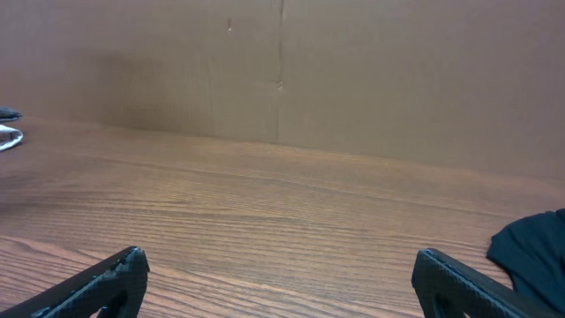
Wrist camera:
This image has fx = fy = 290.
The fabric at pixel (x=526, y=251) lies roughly 16.6 inches from the fingertips.
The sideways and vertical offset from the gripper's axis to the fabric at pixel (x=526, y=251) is 12.3 inches to the right and 7.4 inches down.
